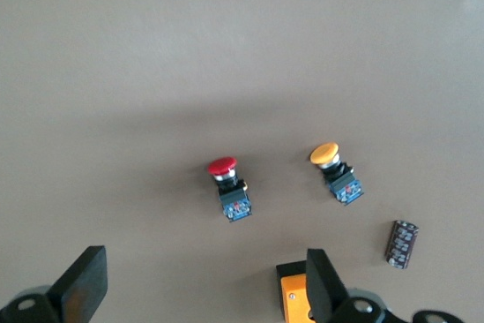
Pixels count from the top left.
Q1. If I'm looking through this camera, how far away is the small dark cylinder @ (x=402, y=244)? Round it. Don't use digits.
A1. nineteen inches

